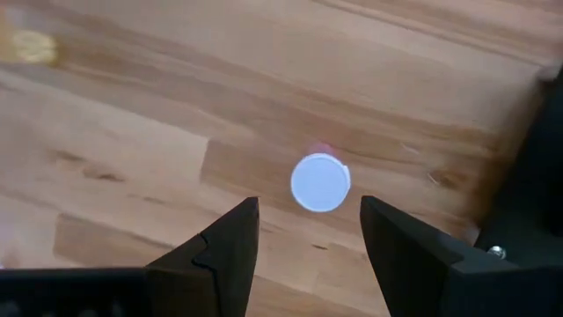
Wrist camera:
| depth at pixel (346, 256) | 20 cm |
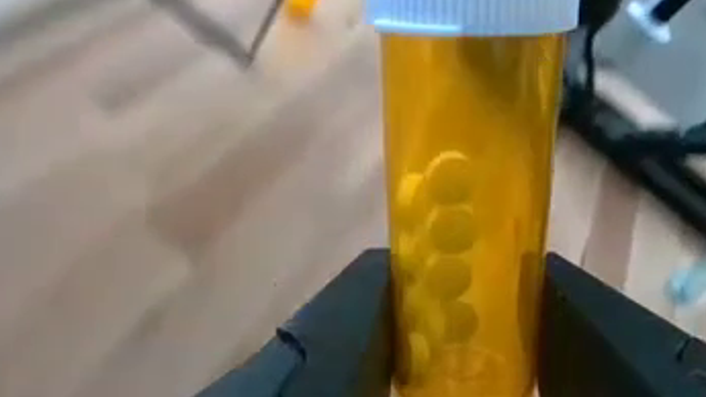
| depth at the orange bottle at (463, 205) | 8 cm |
